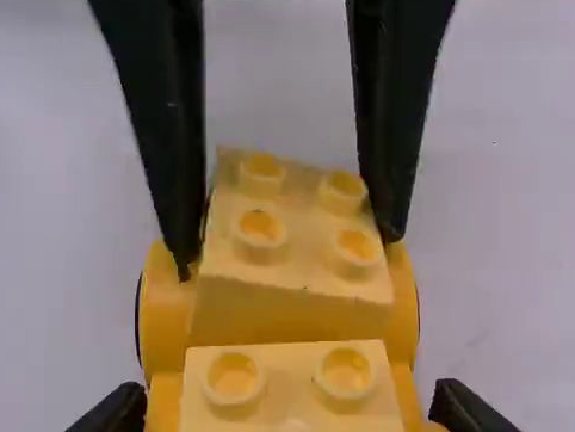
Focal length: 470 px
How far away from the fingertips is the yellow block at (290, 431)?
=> Approx. 0.028 m.
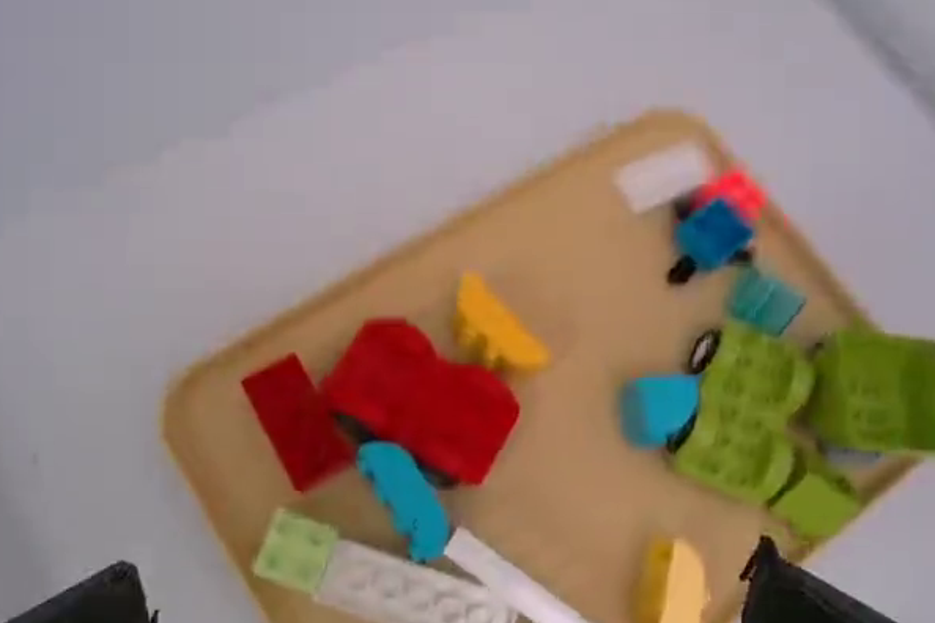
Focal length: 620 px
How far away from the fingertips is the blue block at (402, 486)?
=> Approx. 0.200 m.
